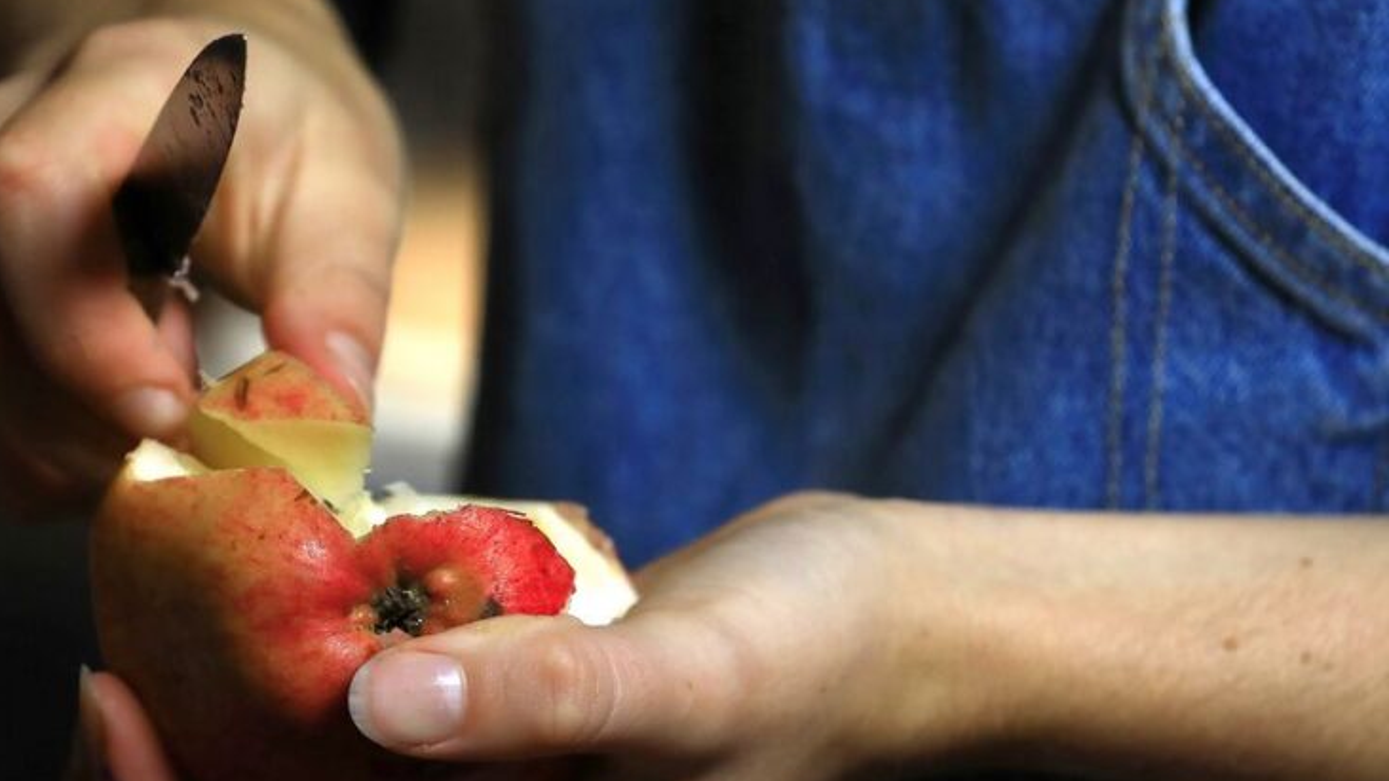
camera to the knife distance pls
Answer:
The depth is 47.1 cm.
